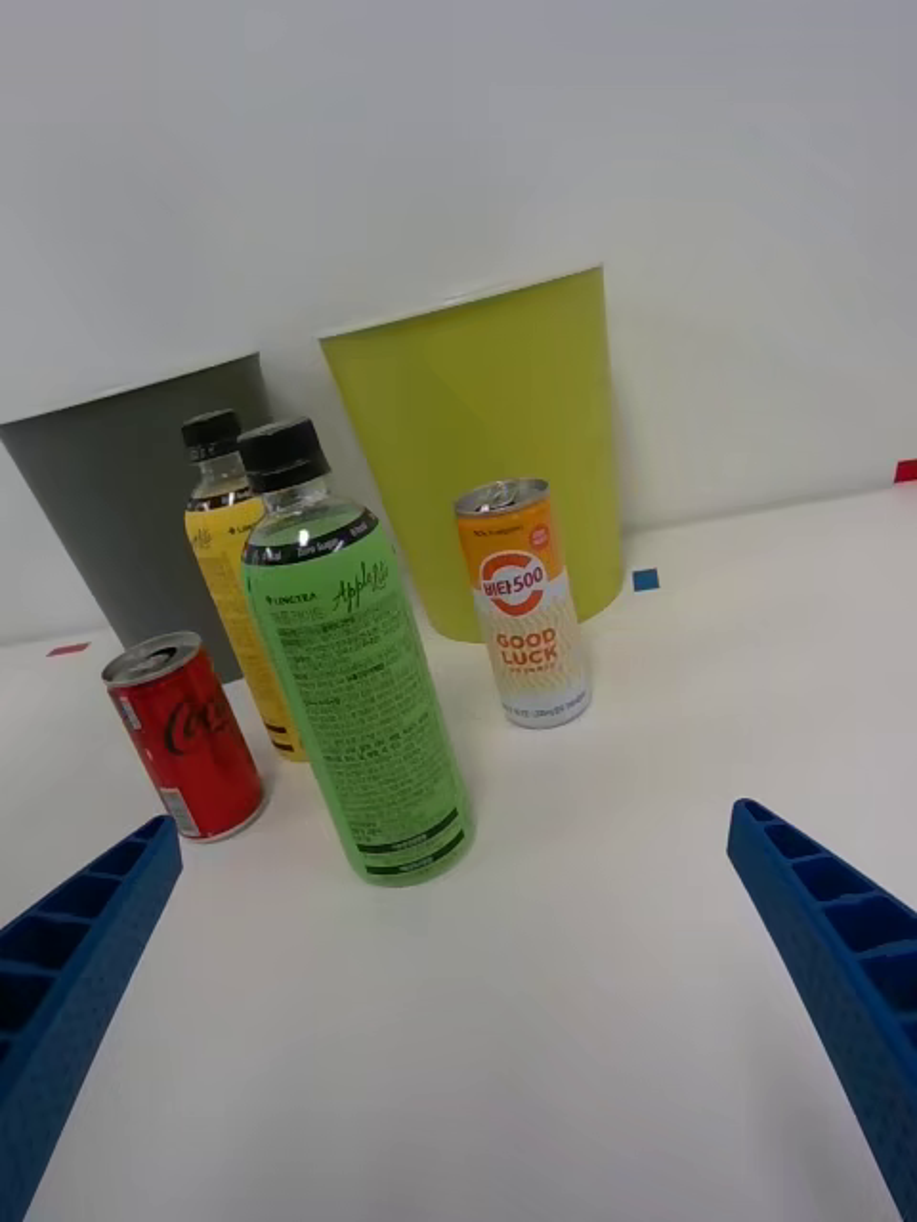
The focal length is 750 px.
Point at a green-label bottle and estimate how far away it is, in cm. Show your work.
Position in the image: (360, 697)
Edges: (276, 674), (417, 632)
Apparent size = sqrt((417 - 276)^2 + (674 - 632)^2) = 147 px
True size: about 5.9 cm
Depth = focal length * true size / apparent size = 750 * 5.9 / 147 = 30.1 cm
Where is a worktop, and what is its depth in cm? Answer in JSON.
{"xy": [572, 1032], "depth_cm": 26.0}
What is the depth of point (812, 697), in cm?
39.7
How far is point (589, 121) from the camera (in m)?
0.527
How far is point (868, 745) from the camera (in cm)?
35.4
